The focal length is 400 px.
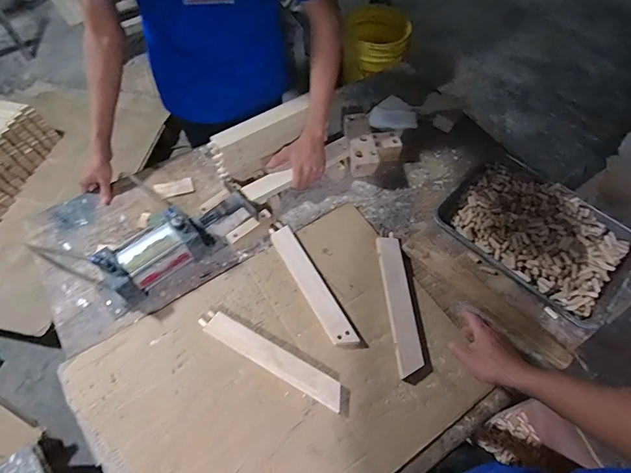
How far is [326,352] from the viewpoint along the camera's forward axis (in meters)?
0.76

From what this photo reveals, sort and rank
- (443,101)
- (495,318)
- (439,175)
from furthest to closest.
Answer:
(443,101) → (439,175) → (495,318)

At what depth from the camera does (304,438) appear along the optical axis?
26.70 inches

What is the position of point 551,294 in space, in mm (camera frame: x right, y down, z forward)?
(477, 117, 799)

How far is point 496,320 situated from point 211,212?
626 millimetres

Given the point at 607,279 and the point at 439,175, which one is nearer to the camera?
the point at 607,279

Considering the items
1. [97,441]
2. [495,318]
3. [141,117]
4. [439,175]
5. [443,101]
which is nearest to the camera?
[97,441]

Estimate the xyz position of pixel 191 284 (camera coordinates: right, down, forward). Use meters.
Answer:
(-0.260, 0.100, 0.832)

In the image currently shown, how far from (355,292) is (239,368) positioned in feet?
0.89

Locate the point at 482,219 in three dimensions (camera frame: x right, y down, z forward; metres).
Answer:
(0.370, -0.037, 0.879)

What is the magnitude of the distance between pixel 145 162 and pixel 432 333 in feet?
5.37

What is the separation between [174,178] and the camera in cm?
98.7

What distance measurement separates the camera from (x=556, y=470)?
1.25m

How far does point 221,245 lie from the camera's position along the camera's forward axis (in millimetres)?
892

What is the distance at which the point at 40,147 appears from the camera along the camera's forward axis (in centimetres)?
183.5

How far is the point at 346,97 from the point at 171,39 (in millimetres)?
496

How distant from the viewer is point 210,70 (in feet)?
3.19

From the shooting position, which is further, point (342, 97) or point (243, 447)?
point (342, 97)

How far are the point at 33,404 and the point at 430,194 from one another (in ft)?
4.91

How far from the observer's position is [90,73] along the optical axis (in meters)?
0.85

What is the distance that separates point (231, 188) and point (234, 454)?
0.53m

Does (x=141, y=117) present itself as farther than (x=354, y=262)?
Yes

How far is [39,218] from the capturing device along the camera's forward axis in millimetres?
923
